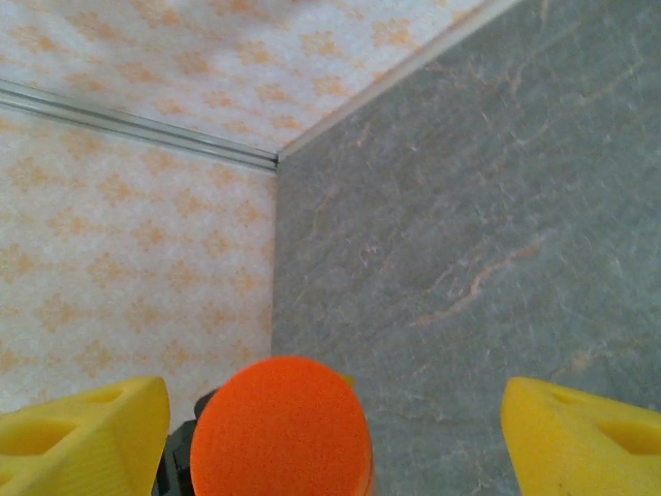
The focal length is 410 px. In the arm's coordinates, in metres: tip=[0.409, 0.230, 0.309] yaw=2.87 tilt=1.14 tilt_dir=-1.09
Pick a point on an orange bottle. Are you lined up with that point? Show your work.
Orange bottle: pixel (283, 429)
Spot straight below the gripper: right of the picture
Gap right in the picture ≈ -0.030 m
Gap up in the picture ≈ -0.011 m
Picture right, in the arm's axes = (cos(yaw), sin(yaw)) = (cos(2.87), sin(2.87)) = (-0.963, 0.268)
Picture up, in the arm's axes = (-sin(yaw), cos(yaw)) = (-0.268, -0.963)
Move = gap right · picture right + gap up · picture up = -0.030 · (-0.963, 0.268) + (-0.011) · (-0.268, -0.963) = (0.032, 0.003) m
New position = tip + move = (0.409, 0.230) + (0.032, 0.003) = (0.441, 0.233) m
Length of the move = √(0.032² + 0.003²) = 0.032 m
Lined up (within 0.02 m)? 0.032 ≥ 0.02, so no
